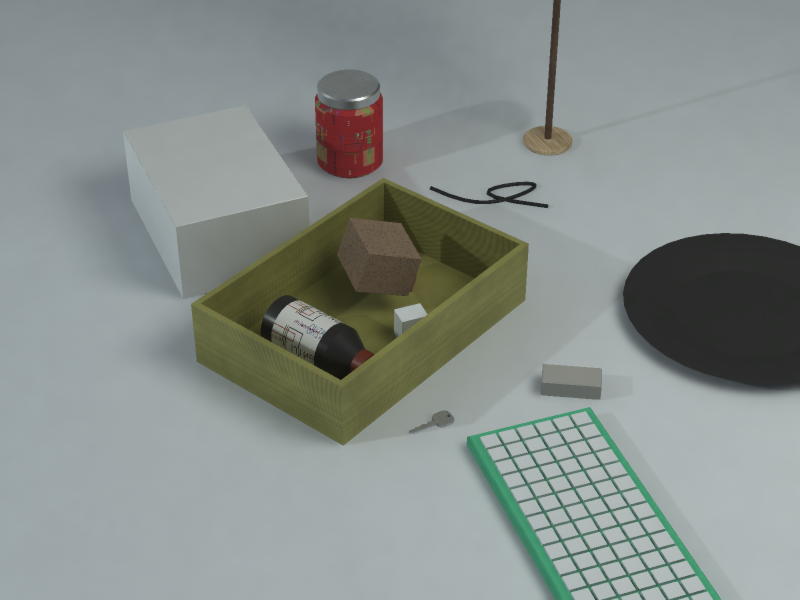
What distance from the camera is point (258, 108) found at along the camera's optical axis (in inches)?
79.82

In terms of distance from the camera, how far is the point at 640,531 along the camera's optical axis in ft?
4.617

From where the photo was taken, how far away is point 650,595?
1347mm

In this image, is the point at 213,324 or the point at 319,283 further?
the point at 319,283

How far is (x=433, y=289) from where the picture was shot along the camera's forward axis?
1715 millimetres

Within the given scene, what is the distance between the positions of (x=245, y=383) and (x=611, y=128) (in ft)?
2.164

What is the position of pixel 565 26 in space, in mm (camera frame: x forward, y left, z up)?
(2207, -232, 383)

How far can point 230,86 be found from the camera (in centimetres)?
207.2

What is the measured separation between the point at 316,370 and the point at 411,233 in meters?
0.319

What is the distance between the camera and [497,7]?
2.253 metres

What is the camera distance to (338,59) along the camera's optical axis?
2.131m

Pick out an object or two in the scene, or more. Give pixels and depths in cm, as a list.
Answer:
- box [212, 195]: 169.4 cm
- bottle [314, 336]: 157.1 cm

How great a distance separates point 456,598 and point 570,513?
137 millimetres

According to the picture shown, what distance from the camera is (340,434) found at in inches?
59.65

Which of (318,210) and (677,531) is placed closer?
(677,531)

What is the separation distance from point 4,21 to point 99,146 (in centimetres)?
37.9

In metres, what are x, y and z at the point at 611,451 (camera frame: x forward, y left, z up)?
(1.490, -0.200, -0.143)

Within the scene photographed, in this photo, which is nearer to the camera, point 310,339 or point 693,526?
point 693,526
